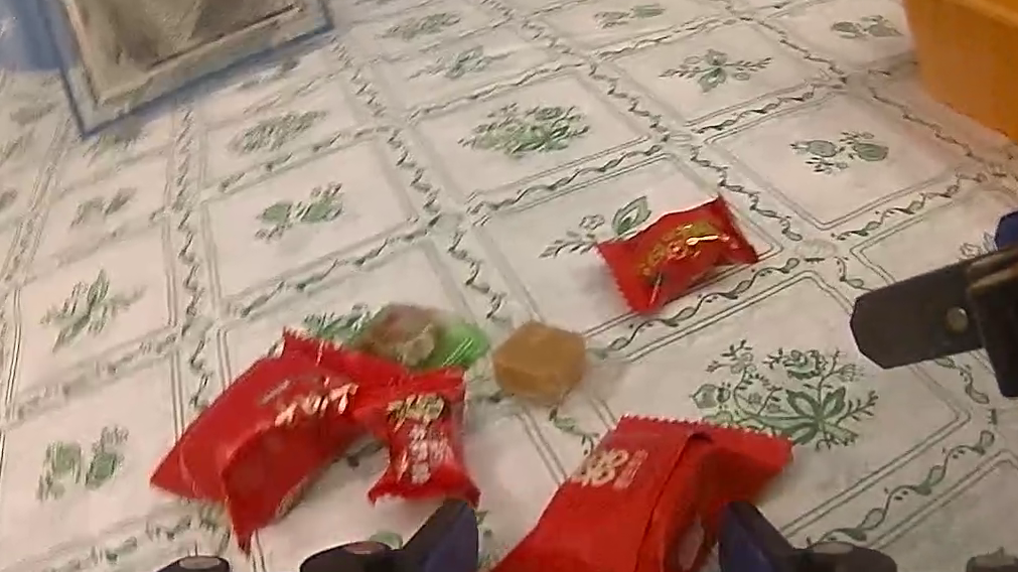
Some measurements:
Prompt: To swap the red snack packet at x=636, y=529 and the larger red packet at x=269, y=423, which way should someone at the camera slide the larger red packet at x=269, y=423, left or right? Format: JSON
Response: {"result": "right"}

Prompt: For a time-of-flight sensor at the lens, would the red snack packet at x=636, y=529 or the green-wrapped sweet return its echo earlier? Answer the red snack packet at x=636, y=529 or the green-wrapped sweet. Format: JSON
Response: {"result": "the red snack packet"}

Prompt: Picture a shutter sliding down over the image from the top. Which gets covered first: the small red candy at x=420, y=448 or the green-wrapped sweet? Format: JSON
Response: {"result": "the green-wrapped sweet"}

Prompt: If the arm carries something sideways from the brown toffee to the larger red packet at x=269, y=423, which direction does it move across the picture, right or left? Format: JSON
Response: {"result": "left"}

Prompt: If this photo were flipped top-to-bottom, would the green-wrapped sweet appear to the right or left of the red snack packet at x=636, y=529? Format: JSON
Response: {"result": "left"}

